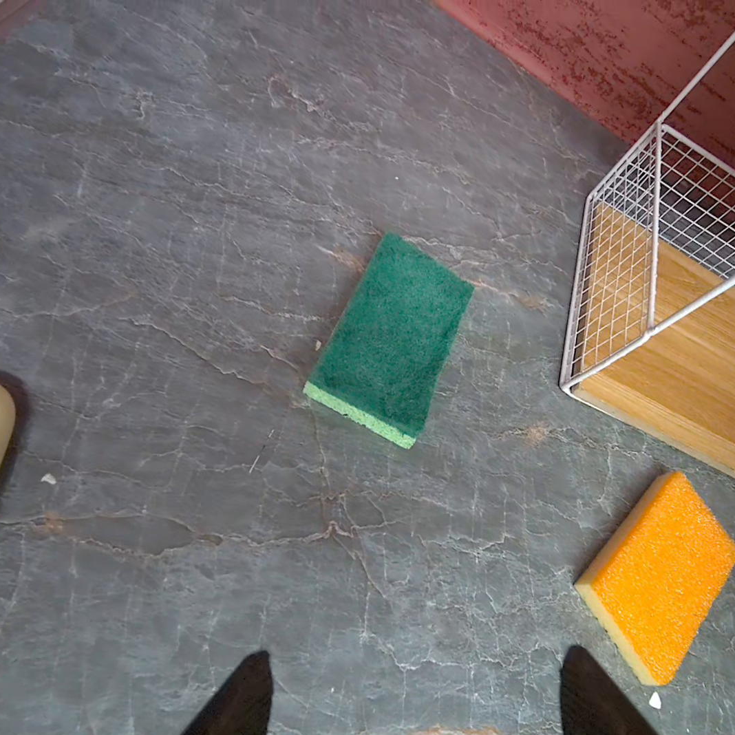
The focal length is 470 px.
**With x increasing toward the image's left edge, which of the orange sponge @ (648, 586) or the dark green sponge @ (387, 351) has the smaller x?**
The orange sponge

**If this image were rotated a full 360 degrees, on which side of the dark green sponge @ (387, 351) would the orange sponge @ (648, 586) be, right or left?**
Right

